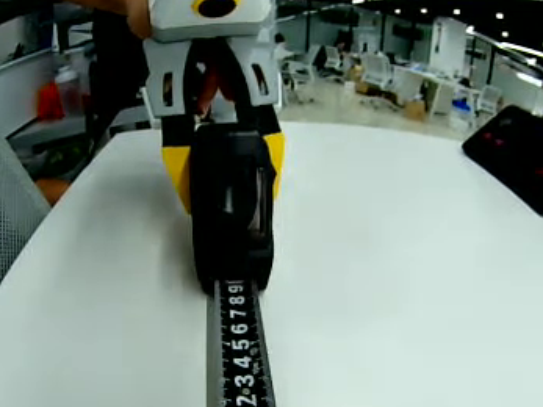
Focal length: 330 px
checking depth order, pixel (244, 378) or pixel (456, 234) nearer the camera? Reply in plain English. It looks like pixel (244, 378) is nearer.
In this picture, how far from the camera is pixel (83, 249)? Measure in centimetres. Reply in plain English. Close to 21.9 centimetres.
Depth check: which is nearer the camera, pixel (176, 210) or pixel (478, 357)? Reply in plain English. The nearer one is pixel (478, 357).
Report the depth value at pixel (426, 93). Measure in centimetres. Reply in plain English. Somewhere near 367.5 centimetres.
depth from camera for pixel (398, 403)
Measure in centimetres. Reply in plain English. About 12.7 centimetres.
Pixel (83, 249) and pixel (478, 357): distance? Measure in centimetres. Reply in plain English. Around 27.7 centimetres, point to point.
